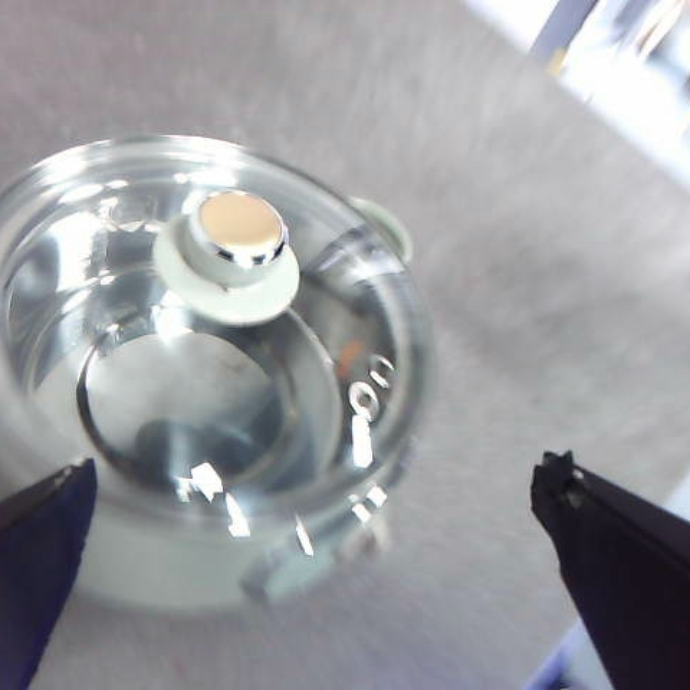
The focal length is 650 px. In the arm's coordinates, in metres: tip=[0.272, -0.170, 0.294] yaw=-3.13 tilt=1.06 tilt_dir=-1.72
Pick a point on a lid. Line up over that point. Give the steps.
Lid: pixel (193, 329)
Where the gripper would land: below the image
Gap right in the image ~ -0.020 m
Gap up in the image ~ 0.240 m
Image right, in the arm's axes = (cos(yaw), sin(yaw)) = (cos(-3.13), sin(-3.13)) = (-1.000, -0.012)
Image up, in the arm's axes = (-sin(yaw), cos(yaw)) = (0.012, -1.000)
Move = gap right * image right + gap up * image up = -0.020 * (-1.000, -0.012) + 0.240 * (0.012, -1.000) = (0.023, -0.240) m
New position = tip + move = (0.272, -0.170) + (0.023, -0.240) = (0.295, -0.410) m
Distance to move = sqrt(0.023**2 + (-0.240)**2) = 0.241 m
Lined up before the move (within 0.02 m)? 0.241 >= 0.02, so no
